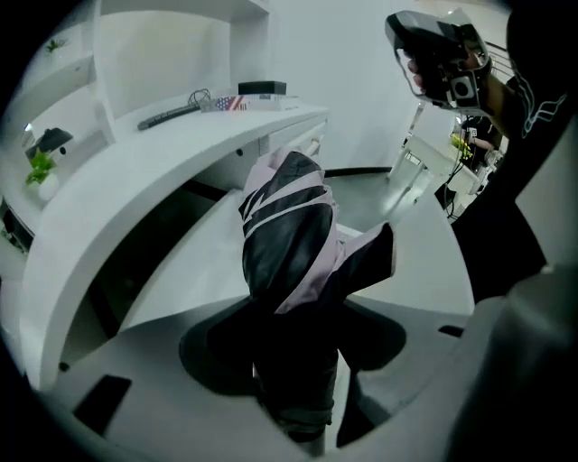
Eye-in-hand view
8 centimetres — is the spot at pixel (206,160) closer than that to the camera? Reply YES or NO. NO
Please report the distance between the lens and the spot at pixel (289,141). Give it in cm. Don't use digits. Twenty-seven centimetres
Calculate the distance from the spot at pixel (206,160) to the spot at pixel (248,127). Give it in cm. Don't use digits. Nine centimetres
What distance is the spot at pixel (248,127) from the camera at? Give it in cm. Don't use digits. Sixteen centimetres
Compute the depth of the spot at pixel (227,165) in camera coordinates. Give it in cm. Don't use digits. Twenty-four centimetres
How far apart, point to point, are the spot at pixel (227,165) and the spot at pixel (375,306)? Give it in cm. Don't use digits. Thirty centimetres
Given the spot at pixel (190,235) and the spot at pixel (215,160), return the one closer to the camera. The spot at pixel (215,160)
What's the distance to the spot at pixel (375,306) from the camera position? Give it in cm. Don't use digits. Seven centimetres
